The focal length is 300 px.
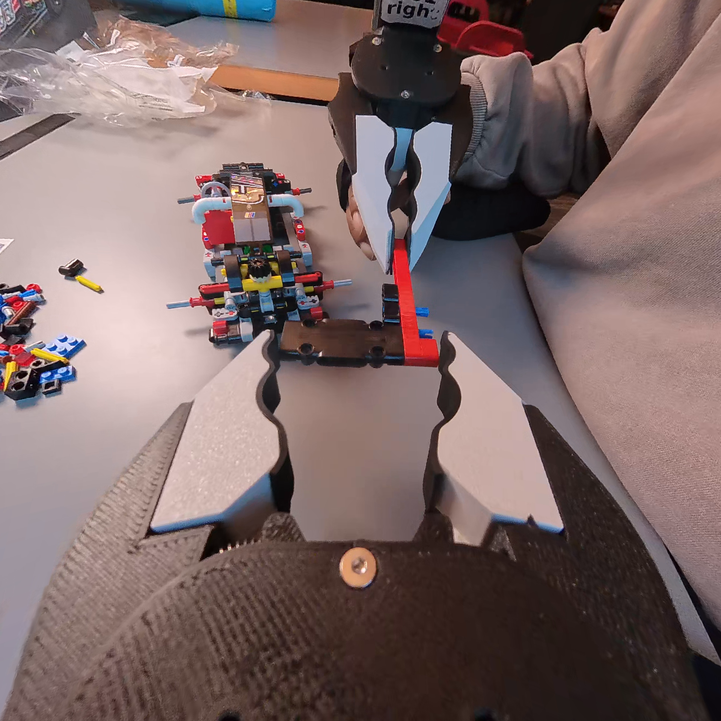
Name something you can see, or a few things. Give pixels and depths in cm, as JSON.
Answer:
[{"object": "black panel", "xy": [339, 343], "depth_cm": 13.9}]

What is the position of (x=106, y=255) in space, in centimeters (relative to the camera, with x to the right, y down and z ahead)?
(-21.9, -9.0, 26.1)

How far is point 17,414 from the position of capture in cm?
17.3

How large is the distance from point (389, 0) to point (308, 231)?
6.69 inches

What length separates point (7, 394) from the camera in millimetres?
173

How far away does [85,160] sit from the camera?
1.167 ft

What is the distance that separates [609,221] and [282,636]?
27.8 cm

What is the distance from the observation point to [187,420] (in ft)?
0.274

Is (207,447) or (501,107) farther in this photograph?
(501,107)

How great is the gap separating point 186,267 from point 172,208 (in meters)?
0.101

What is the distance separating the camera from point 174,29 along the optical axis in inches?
25.83

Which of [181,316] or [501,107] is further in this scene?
[501,107]

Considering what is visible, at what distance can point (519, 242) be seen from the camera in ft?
1.104

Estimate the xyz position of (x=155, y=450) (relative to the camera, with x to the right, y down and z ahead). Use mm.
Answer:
(-51, 22, 75)

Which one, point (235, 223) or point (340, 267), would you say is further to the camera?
point (340, 267)

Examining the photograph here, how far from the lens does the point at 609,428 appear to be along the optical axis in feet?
0.607

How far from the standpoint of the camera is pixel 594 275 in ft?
0.699

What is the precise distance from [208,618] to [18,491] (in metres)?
0.185
